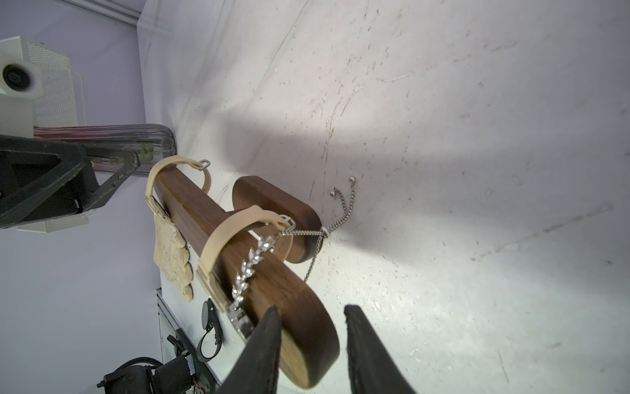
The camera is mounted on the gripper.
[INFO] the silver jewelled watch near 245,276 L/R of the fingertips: Left
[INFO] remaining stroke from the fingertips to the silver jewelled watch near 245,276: 0.7 inches
